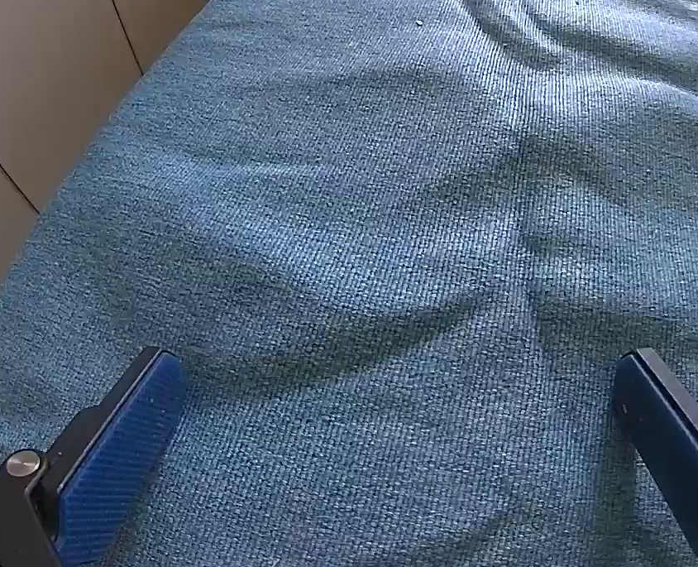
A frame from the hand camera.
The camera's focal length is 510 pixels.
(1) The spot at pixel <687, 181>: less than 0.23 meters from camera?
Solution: yes
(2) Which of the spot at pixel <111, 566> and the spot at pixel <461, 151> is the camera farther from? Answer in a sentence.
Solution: Between the spot at pixel <111, 566> and the spot at pixel <461, 151>, the greater distance from the camera belongs to the spot at pixel <461, 151>.
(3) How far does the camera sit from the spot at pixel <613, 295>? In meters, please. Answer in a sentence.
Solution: In this image, the depth of the spot at pixel <613, 295> is roughly 0.117 meters.
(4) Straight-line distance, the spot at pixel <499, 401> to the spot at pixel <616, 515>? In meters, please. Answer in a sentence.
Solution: The real-world distance between the spot at pixel <499, 401> and the spot at pixel <616, 515> is approximately 0.039 meters.
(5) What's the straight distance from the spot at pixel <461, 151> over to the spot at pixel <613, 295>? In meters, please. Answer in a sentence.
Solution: The straight-line distance between the spot at pixel <461, 151> and the spot at pixel <613, 295> is 0.060 meters.
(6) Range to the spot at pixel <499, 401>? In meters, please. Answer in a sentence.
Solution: The spot at pixel <499, 401> appears at a camera distance of 0.109 meters.
